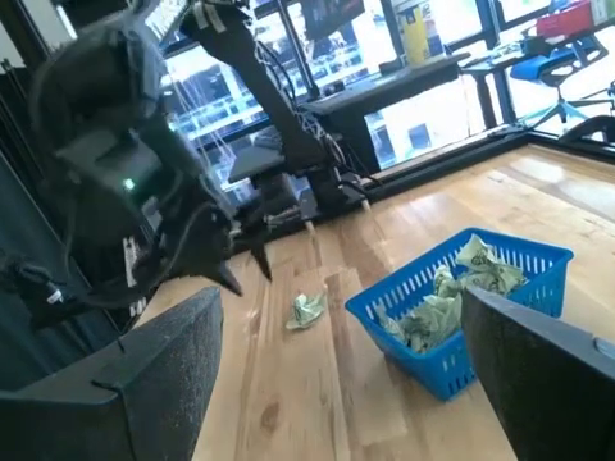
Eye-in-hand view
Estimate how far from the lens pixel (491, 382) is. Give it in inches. 3.6in from the camera.
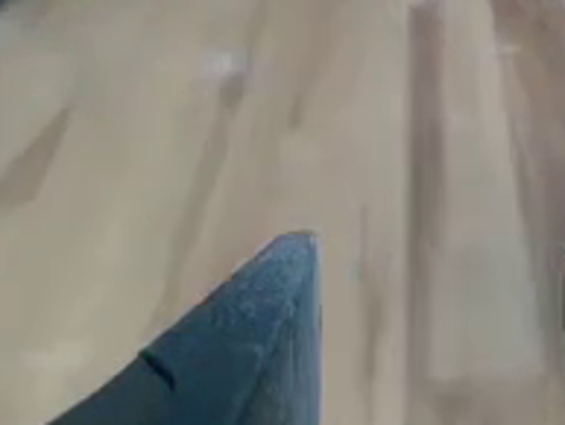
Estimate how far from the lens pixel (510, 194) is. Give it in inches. 14.3in from the camera.
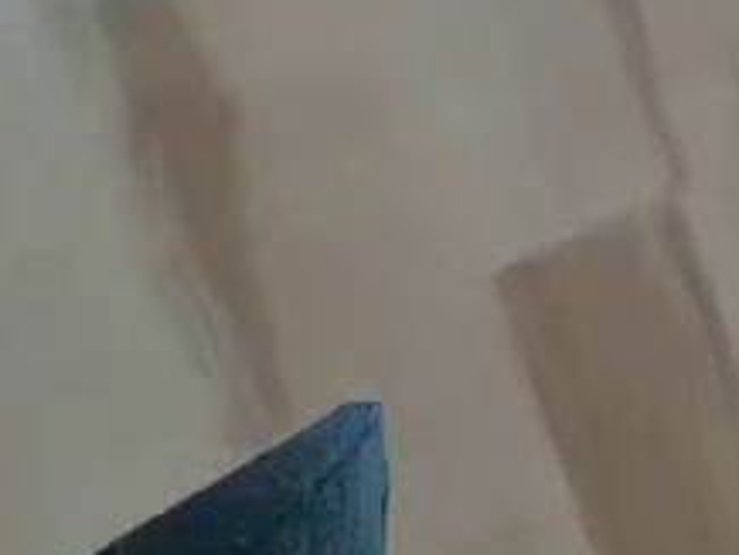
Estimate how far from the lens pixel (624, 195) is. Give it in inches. 8.0in from the camera.
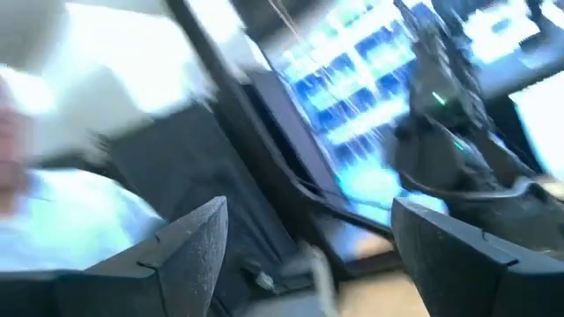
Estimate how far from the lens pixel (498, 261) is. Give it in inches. 2.4in from the camera.
